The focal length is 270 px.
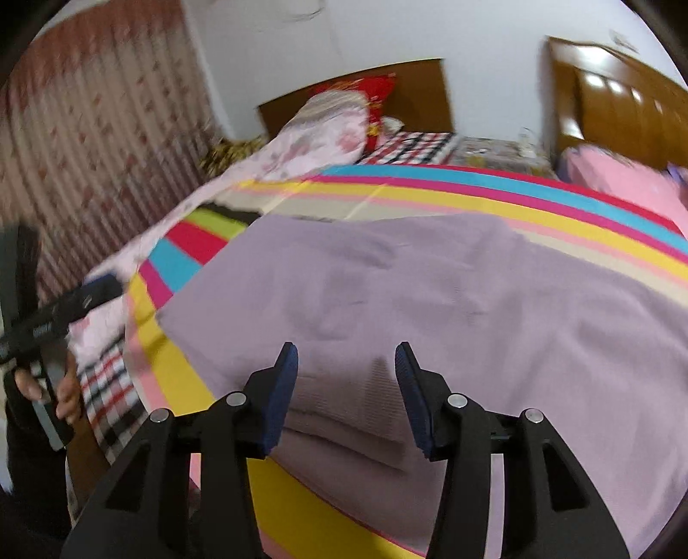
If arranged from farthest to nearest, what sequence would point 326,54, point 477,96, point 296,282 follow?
point 326,54 > point 477,96 > point 296,282

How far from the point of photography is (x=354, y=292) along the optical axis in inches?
8.81

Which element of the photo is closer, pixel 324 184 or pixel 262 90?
pixel 324 184

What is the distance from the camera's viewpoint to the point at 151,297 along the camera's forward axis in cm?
36.2

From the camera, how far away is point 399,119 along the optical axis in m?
1.325

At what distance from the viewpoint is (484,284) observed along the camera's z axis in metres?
0.201

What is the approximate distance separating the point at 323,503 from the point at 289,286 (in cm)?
18.9

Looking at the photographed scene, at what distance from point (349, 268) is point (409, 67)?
1468 millimetres

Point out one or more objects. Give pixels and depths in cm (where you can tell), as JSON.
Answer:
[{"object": "checked sheet", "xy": [108, 387]}, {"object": "striped blanket", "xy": [495, 194], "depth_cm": 33.1}, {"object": "mauve knit pants", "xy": [430, 293], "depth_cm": 21.0}, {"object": "curtain", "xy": [95, 142]}]

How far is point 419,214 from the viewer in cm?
33.1

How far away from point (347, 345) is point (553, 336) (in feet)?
0.500

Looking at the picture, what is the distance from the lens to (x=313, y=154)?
104.9 cm

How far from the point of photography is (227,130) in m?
1.932

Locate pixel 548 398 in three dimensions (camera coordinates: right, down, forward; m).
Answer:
(0.126, 0.071, 0.119)

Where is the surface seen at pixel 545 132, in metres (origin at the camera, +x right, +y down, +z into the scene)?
(1.056, -0.801, 0.935)

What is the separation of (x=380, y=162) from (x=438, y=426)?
3.780 feet

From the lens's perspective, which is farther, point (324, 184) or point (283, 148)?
point (283, 148)

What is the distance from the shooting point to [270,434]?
2.67 inches
